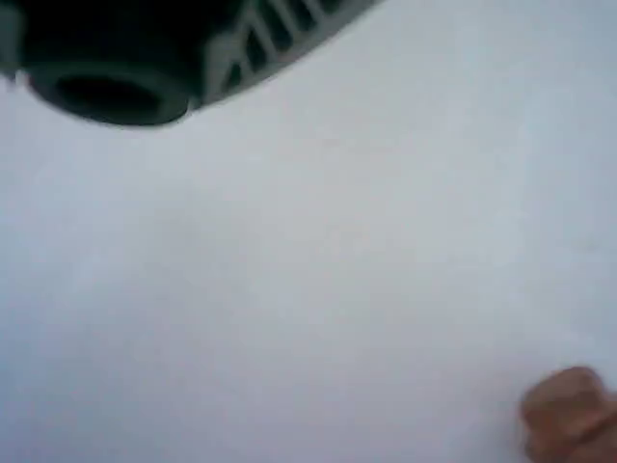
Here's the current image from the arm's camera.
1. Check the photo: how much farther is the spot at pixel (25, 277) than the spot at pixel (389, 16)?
2.5 cm.
